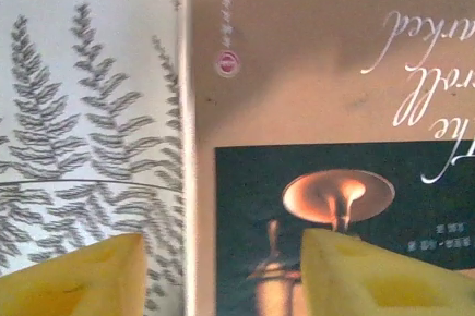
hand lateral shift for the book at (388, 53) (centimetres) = 5.4 to the right
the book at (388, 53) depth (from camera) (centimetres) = 13.9
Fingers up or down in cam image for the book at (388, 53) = up
